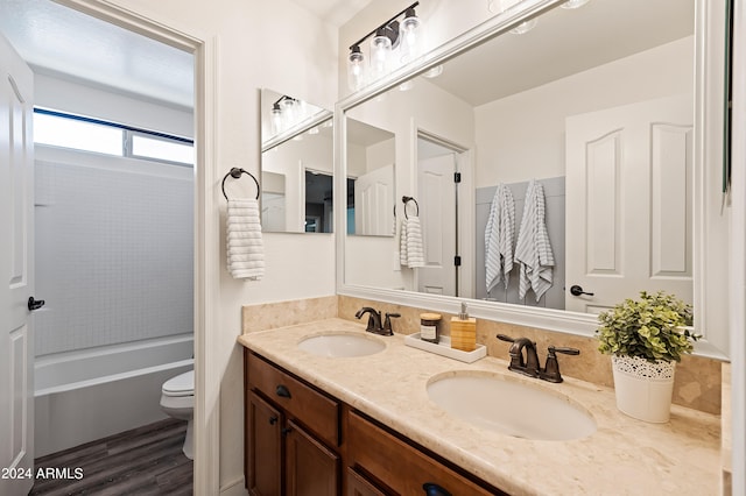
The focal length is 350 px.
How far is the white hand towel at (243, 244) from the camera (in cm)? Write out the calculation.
Opposite edges: (245, 198), (245, 279)
Actual span ~ 35.2 cm
Span in pixels = 279 - 198 = 81 px
Distance = focal length * actual span / span in pixels = 350 * 35.2 / 81 = 152.1 cm
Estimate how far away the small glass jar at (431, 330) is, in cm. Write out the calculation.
Opposite edges: (430, 312), (431, 342)
Actual span ~ 12.2 cm
Span in pixels = sqrt((431 - 430)**2 + (342 - 312)**2) = 30 px
Distance = focal length * actual span / span in pixels = 350 * 12.2 / 30 = 142.3 cm
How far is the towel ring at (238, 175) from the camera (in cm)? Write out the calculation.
Opposite edges: (220, 185), (260, 185)
Actual span ~ 17.9 cm
Span in pixels = 260 - 220 = 40 px
Distance = focal length * actual span / span in pixels = 350 * 17.9 / 40 = 156.6 cm
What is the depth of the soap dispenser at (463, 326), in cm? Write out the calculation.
Opposite edges: (463, 301), (463, 351)
Actual span ~ 18.3 cm
Span in pixels = 351 - 301 = 50 px
Distance = focal length * actual span / span in pixels = 350 * 18.3 / 50 = 128.1 cm
